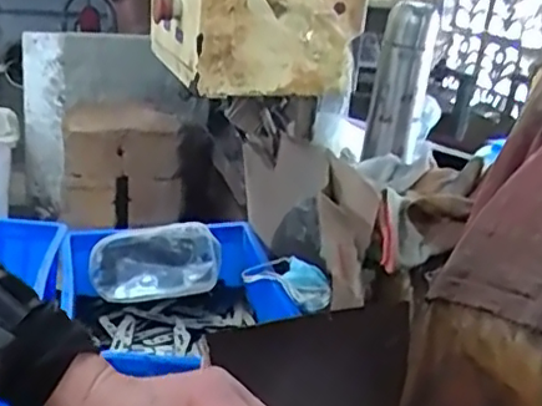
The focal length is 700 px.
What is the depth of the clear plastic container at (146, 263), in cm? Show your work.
Edges: (88, 272), (220, 255)
Real span: about 20.4 cm
Apparent span = sqrt((220 - 88)^2 + (272 - 255)^2) = 133 px
Distance = focal length * real span / apparent span = 700 * 20.4 / 133 = 107.4 cm
